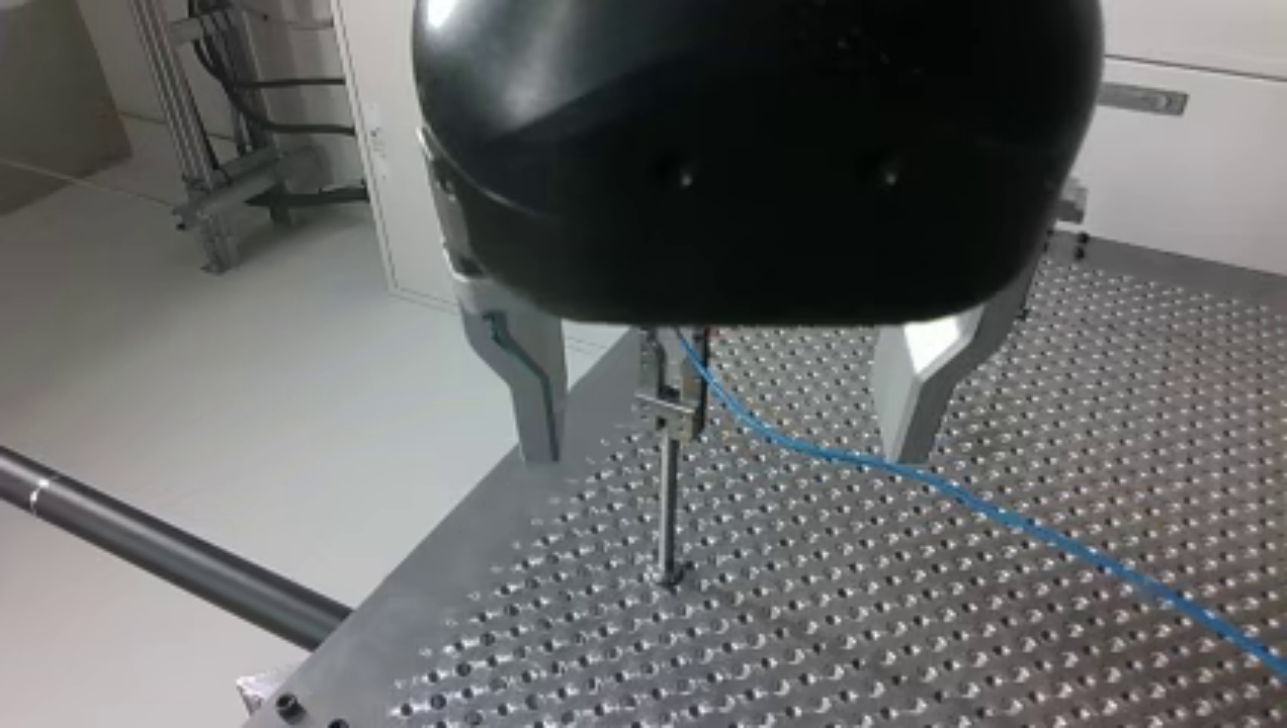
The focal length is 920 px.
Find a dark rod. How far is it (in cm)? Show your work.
Position in the image: (168, 553)
Opposite edges: (155, 571), (175, 527)
Apparent size = √((175 - 155)² + (571 - 527)²) = 48 px
Real size ≈ 2.7 cm
Depth = focal length × real size / apparent size = 920 × 2.7 / 48 = 51.8 cm
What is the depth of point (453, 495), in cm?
155.4
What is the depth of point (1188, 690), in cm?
44.1
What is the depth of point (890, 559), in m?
0.507
